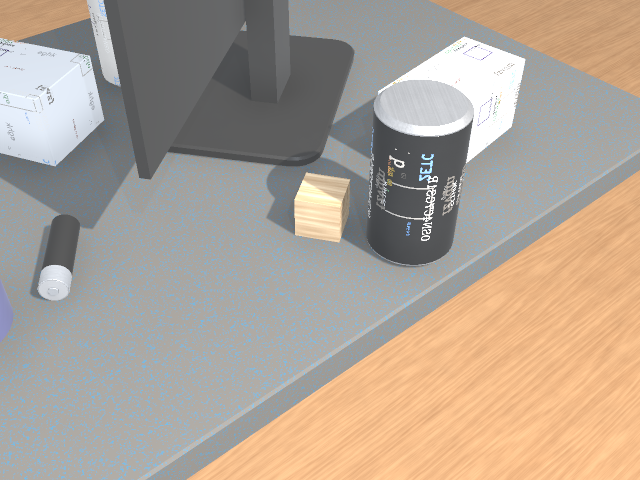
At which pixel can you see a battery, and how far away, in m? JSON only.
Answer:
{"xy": [59, 258], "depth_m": 0.527}

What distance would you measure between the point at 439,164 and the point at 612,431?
1096mm

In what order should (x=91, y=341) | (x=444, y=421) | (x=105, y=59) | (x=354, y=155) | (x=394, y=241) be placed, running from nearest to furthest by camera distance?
1. (x=91, y=341)
2. (x=394, y=241)
3. (x=354, y=155)
4. (x=105, y=59)
5. (x=444, y=421)

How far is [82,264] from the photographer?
0.552 m

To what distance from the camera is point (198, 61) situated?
545 mm

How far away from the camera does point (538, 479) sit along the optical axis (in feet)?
4.324

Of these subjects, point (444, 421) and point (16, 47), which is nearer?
point (16, 47)

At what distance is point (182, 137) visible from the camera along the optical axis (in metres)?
0.656

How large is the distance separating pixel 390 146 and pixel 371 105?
0.783ft

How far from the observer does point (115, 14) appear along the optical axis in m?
0.409

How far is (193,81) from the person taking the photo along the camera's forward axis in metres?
0.540

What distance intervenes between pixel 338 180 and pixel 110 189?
19.3cm

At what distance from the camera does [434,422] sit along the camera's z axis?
1.405m

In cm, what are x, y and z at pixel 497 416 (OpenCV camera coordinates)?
(33.6, 33.4, 141.5)

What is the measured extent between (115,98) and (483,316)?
3.543ft

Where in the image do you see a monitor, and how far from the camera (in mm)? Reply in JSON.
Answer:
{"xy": [230, 107], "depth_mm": 693}

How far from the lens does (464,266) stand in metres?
0.553

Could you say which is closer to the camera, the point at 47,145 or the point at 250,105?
the point at 47,145

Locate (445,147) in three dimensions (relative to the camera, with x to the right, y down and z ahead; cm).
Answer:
(8.0, -5.9, 47.8)
